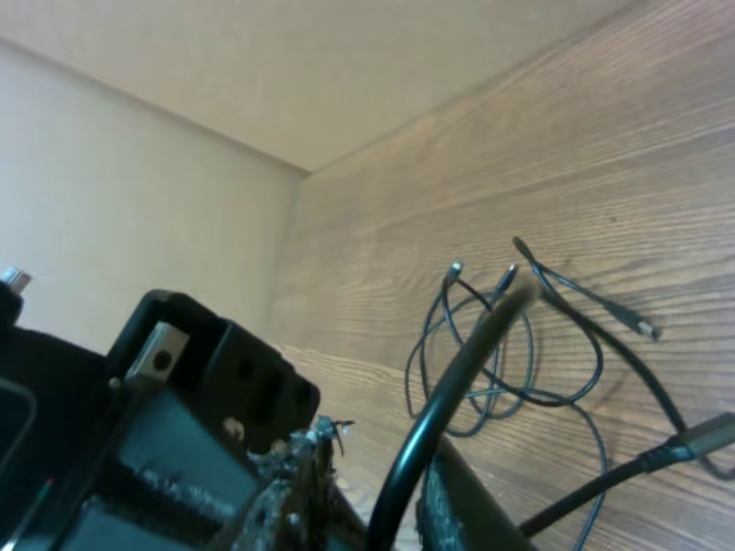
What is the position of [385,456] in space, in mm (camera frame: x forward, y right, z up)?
(615, 22, -224)

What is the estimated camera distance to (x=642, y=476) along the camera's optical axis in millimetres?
350

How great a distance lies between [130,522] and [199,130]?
1.038 metres

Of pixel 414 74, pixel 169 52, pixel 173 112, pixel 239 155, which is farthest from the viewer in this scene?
pixel 239 155

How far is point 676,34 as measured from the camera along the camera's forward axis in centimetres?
41.5

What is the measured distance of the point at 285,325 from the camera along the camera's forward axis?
0.995 meters

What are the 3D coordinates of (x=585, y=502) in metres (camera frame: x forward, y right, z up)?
(0.380, 0.170, -0.177)

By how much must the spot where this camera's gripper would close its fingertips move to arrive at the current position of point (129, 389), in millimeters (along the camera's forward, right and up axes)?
(37, -65, 4)

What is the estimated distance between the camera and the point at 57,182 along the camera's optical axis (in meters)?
0.922

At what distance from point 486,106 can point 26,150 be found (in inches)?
31.91

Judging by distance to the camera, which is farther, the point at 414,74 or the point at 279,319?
the point at 279,319

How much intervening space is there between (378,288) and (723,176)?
45.7 cm

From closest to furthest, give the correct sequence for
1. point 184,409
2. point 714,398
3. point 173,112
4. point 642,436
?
point 184,409 < point 714,398 < point 642,436 < point 173,112

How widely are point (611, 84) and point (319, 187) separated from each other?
2.188ft

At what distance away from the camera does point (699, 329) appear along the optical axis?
0.342 m

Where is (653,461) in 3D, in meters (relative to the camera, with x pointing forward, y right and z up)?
(0.346, 0.203, -0.132)

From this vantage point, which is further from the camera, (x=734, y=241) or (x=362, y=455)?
(x=362, y=455)

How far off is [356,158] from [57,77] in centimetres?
57.2

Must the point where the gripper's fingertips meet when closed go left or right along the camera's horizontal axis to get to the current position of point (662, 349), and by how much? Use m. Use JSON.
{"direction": "right", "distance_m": 0.216}

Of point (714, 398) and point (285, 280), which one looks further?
point (285, 280)

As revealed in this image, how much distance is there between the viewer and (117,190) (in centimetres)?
96.9

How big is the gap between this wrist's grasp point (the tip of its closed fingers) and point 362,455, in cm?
59.6

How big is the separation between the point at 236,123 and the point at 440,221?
19.77 inches

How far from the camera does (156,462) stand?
0.119m

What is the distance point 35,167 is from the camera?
0.905 metres

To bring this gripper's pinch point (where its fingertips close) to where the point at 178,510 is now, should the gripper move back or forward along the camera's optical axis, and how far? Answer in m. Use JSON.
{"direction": "forward", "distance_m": 0.019}

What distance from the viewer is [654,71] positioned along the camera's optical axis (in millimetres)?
425
